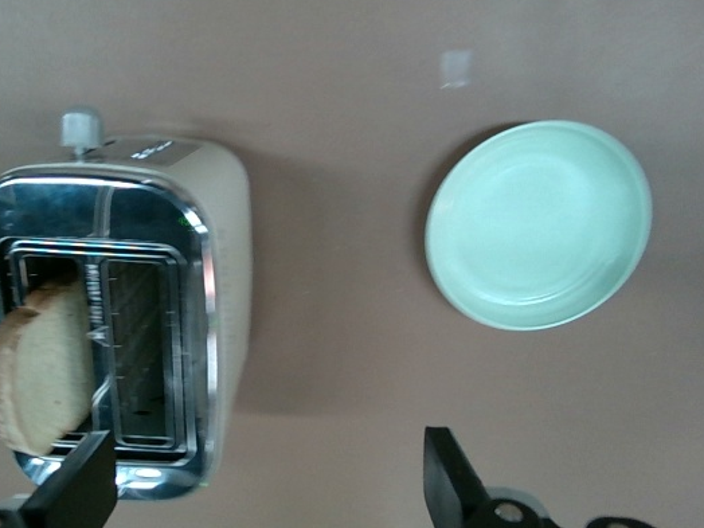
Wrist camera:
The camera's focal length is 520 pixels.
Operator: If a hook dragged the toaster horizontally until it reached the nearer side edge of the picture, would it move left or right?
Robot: left
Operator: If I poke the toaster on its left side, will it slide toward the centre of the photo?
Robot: yes
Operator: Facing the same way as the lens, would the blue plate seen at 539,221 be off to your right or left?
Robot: right
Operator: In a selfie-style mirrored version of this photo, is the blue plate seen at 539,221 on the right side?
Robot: no
